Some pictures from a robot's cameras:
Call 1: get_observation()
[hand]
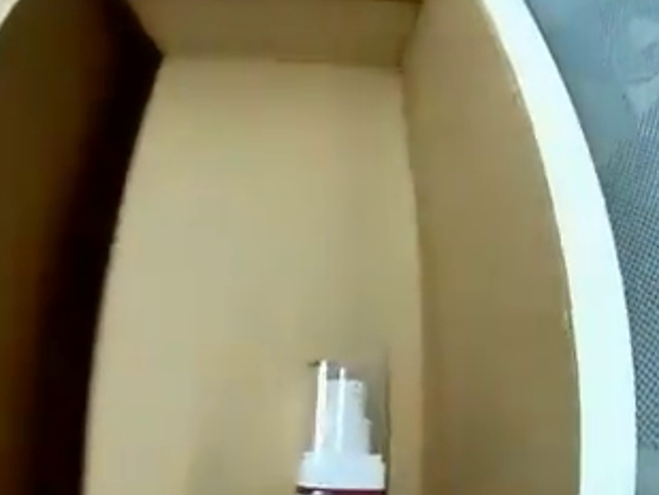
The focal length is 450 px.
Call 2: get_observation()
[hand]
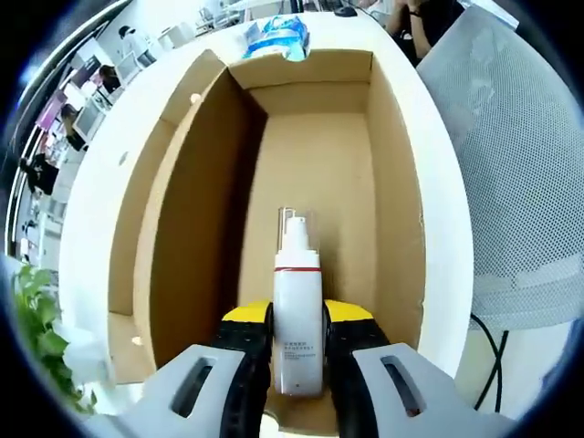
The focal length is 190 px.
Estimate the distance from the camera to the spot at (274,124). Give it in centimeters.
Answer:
21.8
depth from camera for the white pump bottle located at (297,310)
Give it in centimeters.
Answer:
9.6
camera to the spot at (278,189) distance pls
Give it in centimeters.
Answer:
19.3
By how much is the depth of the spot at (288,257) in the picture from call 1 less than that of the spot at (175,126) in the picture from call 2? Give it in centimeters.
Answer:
5.8
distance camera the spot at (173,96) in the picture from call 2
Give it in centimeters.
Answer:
18.2
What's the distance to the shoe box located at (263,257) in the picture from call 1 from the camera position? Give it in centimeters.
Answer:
17.4
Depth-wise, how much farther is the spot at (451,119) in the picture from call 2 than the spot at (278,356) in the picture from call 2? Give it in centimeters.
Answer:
11.5
